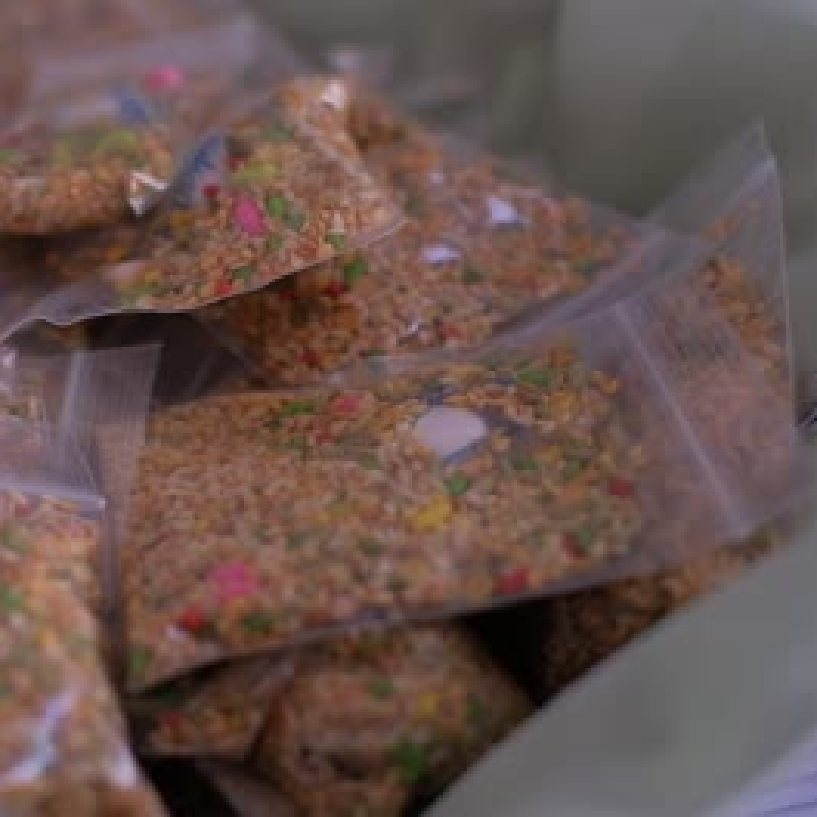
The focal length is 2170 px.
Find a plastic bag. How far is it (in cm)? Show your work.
Position in the image: (447, 481)
Opposite edges: (119, 567), (769, 400)
Size in pixels = sqrt((769 - 119)^2 + (567 - 400)^2) = 671 px
Physical size: about 9.8 cm
Depth = focal length * physical size / size in pixels = 2170 * 9.8 / 671 = 31.7 cm
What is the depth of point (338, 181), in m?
0.347
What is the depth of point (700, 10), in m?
0.369
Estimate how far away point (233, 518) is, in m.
0.317
